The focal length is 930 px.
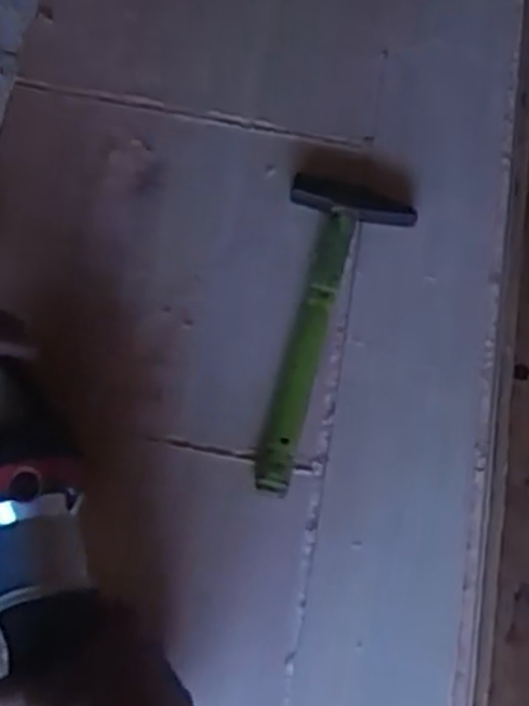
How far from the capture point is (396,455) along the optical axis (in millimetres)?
645

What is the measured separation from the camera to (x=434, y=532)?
2.067 ft

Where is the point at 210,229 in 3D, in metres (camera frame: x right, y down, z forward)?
(-0.040, -0.092, 0.688)

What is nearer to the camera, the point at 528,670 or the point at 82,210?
the point at 528,670

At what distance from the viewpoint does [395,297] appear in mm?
684

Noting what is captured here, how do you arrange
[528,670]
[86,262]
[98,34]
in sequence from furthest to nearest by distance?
[98,34]
[86,262]
[528,670]

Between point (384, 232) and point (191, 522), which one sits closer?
point (191, 522)

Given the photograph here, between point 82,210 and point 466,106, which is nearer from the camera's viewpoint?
point 82,210

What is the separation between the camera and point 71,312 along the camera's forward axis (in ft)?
2.139

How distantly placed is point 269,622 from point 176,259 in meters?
0.263

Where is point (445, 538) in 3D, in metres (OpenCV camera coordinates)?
(0.119, 0.123, 0.629)

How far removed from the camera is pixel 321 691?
59.3cm

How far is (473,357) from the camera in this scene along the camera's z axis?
67.0 cm

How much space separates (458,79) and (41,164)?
0.341 metres

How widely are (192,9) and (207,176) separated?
0.540 feet

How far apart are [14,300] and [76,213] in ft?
0.270

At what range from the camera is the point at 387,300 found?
0.683m

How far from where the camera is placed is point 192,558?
1.985 ft

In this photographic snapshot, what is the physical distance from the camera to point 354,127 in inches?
28.88

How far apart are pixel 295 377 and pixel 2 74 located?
1.103 meters

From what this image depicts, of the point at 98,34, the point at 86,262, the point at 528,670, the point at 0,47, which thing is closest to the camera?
the point at 528,670

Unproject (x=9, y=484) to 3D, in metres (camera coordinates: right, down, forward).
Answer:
(-0.150, 0.077, 0.538)
